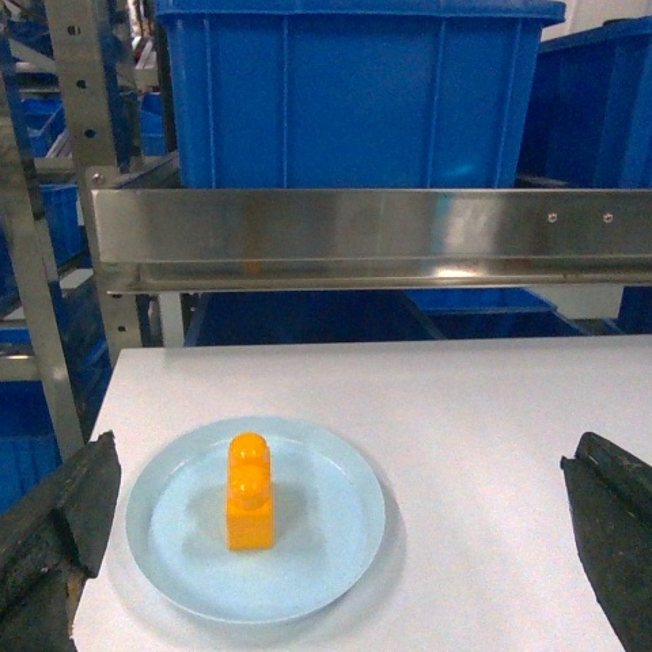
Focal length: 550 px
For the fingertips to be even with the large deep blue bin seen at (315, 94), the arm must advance 18 inches.
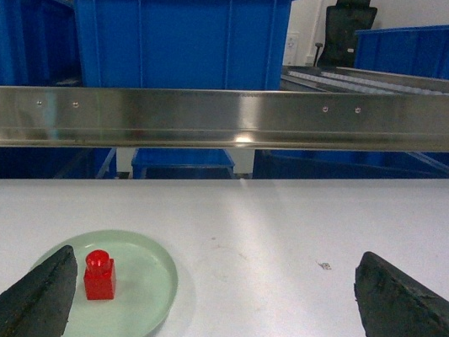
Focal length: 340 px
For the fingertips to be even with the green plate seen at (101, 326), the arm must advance 6 inches.
